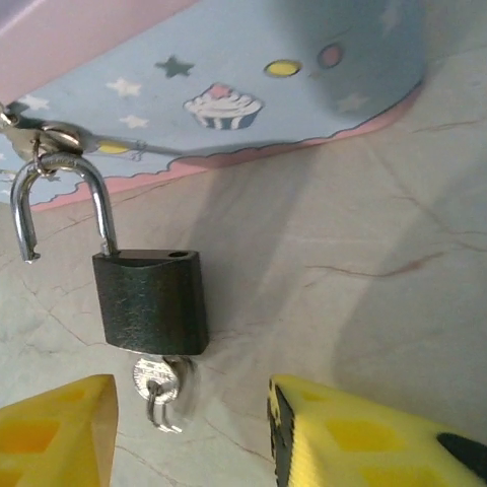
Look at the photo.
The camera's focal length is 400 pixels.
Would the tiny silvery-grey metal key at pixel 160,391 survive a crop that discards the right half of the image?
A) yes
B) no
A

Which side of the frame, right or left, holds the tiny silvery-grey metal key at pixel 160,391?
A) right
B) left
B

